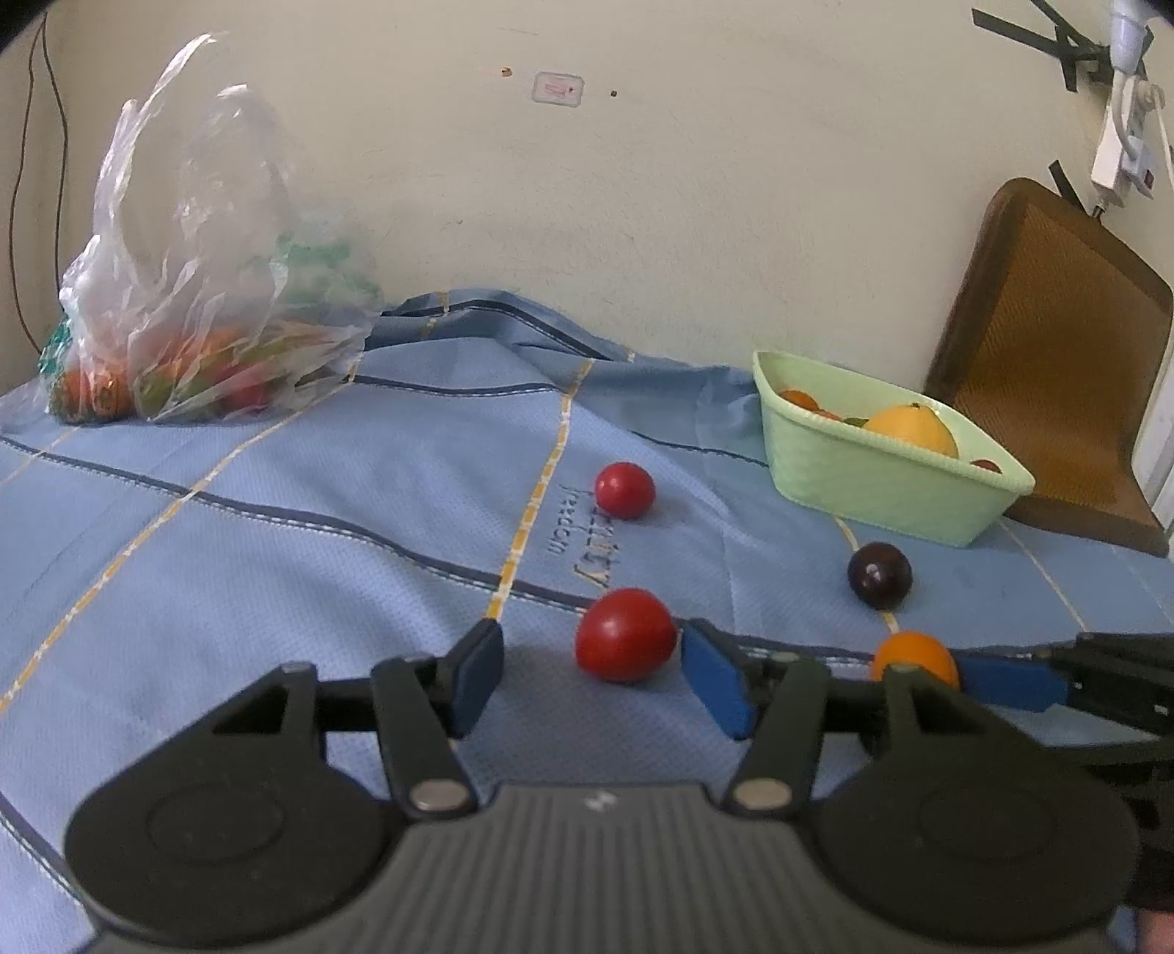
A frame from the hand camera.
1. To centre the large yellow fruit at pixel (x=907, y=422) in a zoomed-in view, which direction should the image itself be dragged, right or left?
left
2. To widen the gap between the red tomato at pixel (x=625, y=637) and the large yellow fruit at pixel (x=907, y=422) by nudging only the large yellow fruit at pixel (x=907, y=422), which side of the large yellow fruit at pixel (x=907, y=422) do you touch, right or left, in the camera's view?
left
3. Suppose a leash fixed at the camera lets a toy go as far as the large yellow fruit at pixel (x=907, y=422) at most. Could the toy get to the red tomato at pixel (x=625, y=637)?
yes
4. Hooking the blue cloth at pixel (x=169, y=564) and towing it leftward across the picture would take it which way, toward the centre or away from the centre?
away from the centre
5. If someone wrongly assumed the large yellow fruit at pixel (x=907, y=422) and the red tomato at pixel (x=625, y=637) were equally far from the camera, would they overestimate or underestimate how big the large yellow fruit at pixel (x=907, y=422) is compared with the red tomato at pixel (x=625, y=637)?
underestimate
